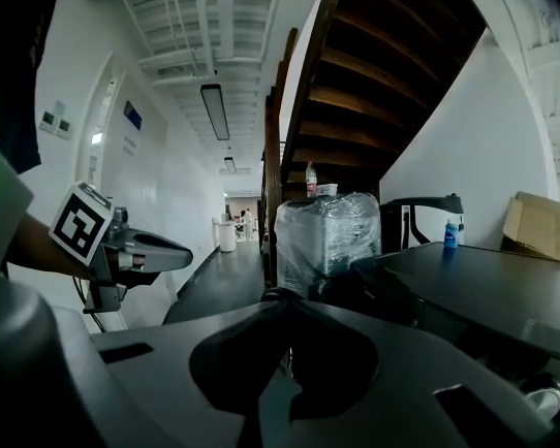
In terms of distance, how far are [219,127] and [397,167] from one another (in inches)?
95.72

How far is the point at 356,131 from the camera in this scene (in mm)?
1242

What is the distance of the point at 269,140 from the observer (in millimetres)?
1600

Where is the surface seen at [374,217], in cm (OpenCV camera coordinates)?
(52.9, -3.8, 79.1)

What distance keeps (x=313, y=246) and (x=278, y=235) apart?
41.0cm

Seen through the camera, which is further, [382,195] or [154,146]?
[382,195]

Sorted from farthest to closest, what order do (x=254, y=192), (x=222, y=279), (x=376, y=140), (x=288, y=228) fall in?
(x=254, y=192), (x=222, y=279), (x=376, y=140), (x=288, y=228)

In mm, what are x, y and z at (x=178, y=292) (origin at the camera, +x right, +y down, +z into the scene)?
(-1339, 895, 1767)

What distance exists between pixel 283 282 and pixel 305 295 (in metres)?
0.268

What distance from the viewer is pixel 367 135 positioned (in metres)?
1.270

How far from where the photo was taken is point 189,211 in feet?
8.229

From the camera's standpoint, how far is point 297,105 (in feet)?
3.315

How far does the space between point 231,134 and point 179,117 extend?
1.133m

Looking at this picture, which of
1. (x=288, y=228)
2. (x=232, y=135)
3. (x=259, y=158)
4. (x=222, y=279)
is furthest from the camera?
(x=259, y=158)

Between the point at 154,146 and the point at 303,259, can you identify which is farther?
the point at 154,146

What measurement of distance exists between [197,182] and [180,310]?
2419 mm

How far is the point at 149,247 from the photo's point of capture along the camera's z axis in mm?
181

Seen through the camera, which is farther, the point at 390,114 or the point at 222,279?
the point at 222,279

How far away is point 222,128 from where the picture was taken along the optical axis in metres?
2.059

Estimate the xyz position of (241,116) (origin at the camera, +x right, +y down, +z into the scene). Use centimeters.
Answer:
(-65.8, -178.3, 226.0)

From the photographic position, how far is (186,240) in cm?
229.1

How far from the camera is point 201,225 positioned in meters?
3.135

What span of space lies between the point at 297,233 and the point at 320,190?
1.390 feet
